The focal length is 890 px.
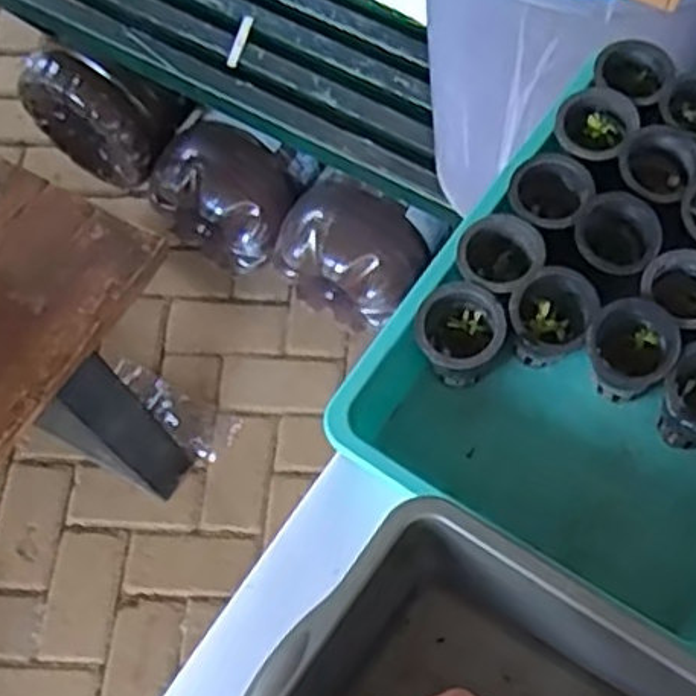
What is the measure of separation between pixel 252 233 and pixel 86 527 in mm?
528

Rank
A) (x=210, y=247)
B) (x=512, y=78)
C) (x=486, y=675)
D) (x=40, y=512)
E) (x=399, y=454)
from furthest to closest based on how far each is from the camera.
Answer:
(x=210, y=247)
(x=40, y=512)
(x=512, y=78)
(x=399, y=454)
(x=486, y=675)

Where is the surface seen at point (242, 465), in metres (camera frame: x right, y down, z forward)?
(-0.170, 0.192, 1.463)

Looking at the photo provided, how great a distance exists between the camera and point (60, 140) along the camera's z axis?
1.560 m

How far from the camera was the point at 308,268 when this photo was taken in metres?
1.398

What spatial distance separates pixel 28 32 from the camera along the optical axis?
1.850 meters

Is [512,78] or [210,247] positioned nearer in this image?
[512,78]

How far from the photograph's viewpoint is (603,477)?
54.6cm

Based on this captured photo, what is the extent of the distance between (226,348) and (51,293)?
0.470 metres

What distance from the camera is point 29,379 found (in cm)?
103.8

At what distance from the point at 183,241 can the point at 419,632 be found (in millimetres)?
1173

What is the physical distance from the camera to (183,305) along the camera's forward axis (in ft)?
5.195

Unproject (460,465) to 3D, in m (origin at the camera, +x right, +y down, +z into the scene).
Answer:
(0.071, 0.074, 0.554)

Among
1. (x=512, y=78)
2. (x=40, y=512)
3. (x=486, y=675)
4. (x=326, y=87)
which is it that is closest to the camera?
(x=486, y=675)

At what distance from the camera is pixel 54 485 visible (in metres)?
1.446

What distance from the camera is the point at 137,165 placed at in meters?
1.501

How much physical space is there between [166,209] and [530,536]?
108.0cm

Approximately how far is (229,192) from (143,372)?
339 mm

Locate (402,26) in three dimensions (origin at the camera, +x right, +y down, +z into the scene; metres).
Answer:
(0.082, -0.459, 1.343)

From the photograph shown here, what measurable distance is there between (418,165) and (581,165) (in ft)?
2.117

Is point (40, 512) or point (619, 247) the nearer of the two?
point (619, 247)

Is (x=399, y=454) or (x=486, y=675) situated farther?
(x=399, y=454)

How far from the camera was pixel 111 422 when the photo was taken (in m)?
1.244
